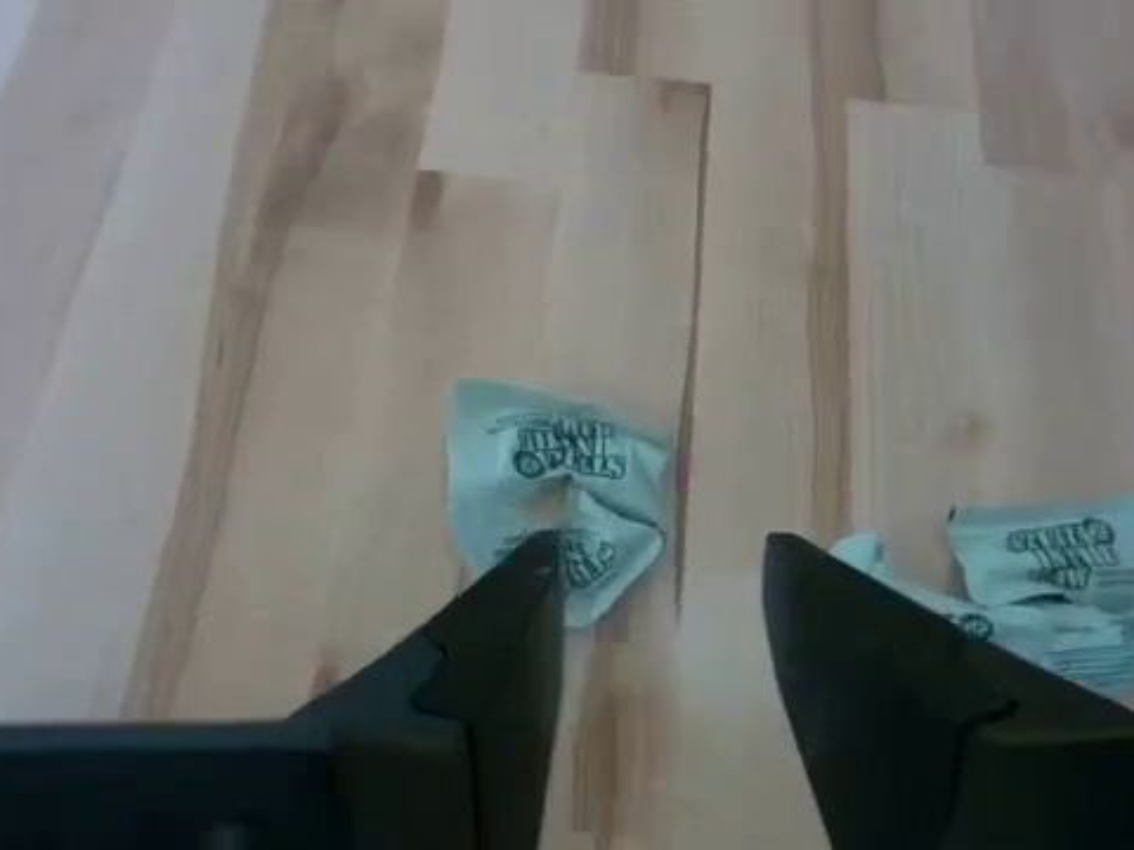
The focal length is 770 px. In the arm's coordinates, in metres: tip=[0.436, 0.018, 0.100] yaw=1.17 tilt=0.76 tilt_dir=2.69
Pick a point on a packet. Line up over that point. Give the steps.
Packet: at (563, 492)
Spot straight below the gripper: (625, 650)
Gap right in the image ≈ -0.016 m
Gap up in the image ≈ 0.037 m
Image right, in the arm's axes = (cos(yaw), sin(yaw)) = (cos(1.17), sin(1.17)) = (0.390, 0.921)
Image up, in the arm's axes = (-sin(yaw), cos(yaw)) = (-0.921, 0.390)
Move = gap right × image right + gap up × image up = -0.016 × (0.390, 0.921) + 0.037 × (-0.921, 0.390) = (-0.040, 0.000) m
Goal = tip + move = (0.436, 0.018) + (-0.040, 0.000) = (0.396, 0.018) m
Length of the move = √((-0.040)² + 0.000²) = 0.040 m
Lined up before the move (within 0.02 m)? 0.040 ≥ 0.02, so no
